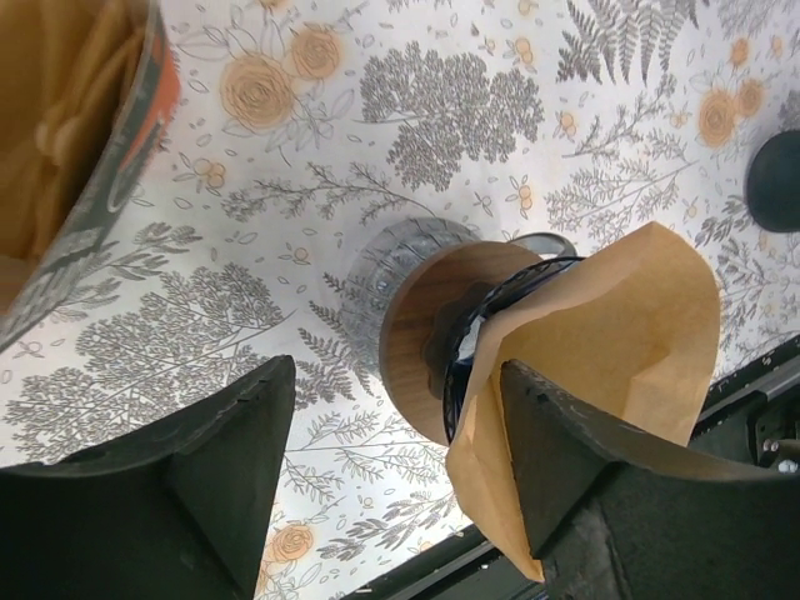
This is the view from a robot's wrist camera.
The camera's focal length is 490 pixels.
How far must I push the gripper forward so the fingertips line up with the dripper at (419, 313)?
Answer: 2.1 in
distance left right from fingers to the dripper at (419, 313)?
Answer: Right 0.4 in
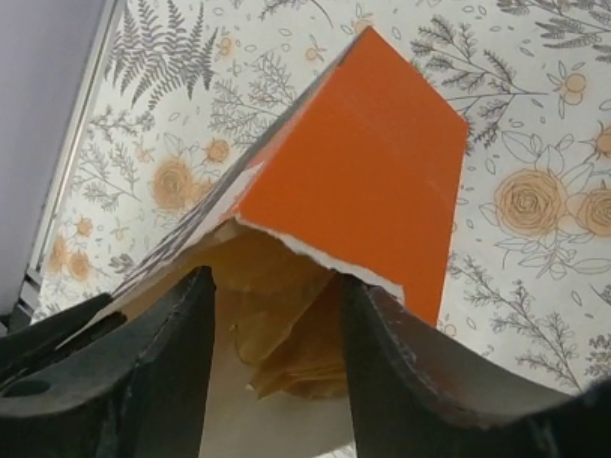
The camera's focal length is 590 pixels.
distance left right from fingers to the filters at (282, 329)?
Answer: Right 0.1 in
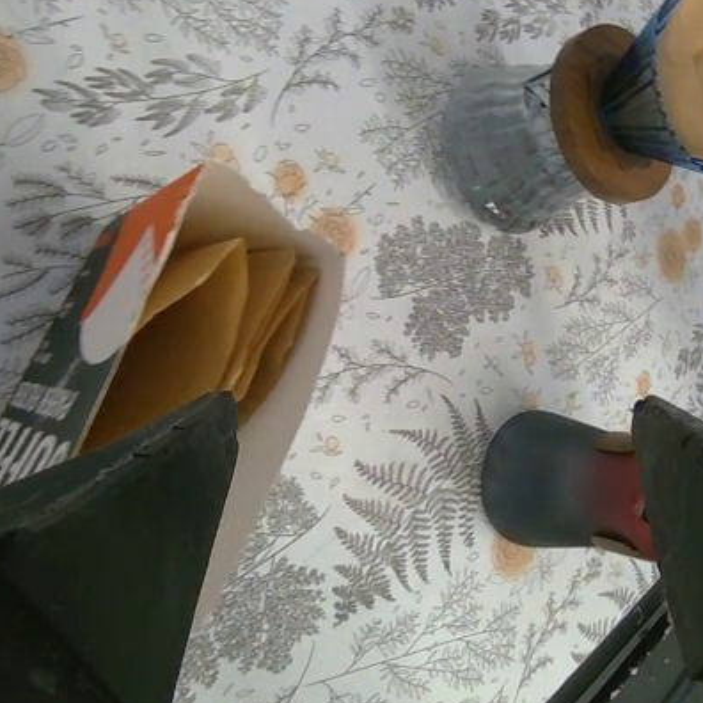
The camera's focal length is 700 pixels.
distance left right from fingers to the coffee filter at (199, 334)?
Answer: Left 3.3 in
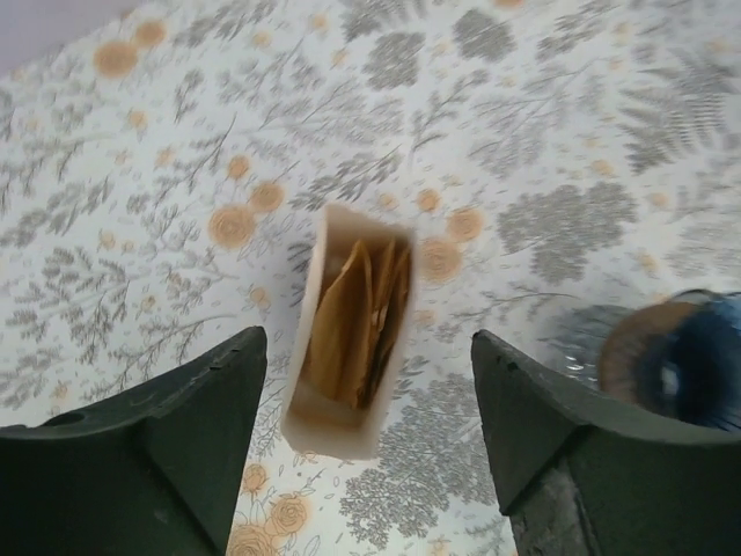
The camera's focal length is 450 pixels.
distance left right from fingers to the open filter box at (347, 336)?
Answer: Left 0.5 in
